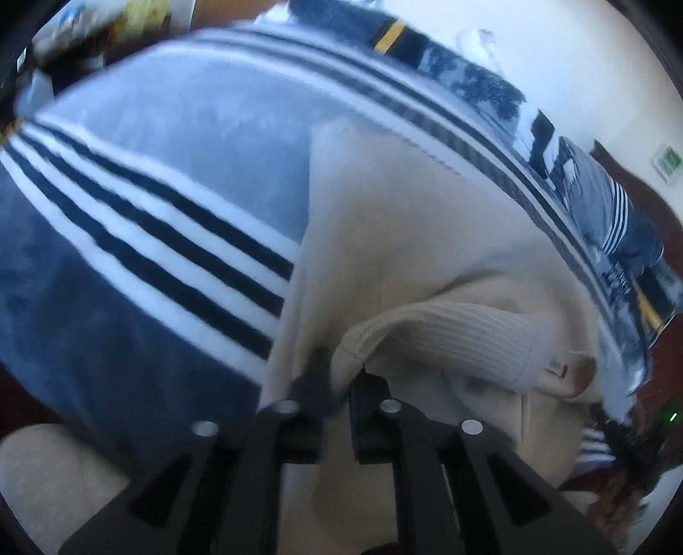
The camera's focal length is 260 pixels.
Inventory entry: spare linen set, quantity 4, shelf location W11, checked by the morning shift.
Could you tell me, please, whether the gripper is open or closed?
It is open.
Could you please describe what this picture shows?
A dark gripper is held over a cream garment lying on a bed with a blue-grey striped cover, with patterned pillows behind it.
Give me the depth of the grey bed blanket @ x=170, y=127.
Approximately 7.5in.
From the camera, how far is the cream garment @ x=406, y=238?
Approximately 7.5in.
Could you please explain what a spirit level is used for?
A spirit level is used to check whether a surface is perfectly horizontal or vertical.
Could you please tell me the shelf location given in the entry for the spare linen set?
W11
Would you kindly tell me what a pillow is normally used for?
A pillow is normally used to support the head while resting or sleeping.
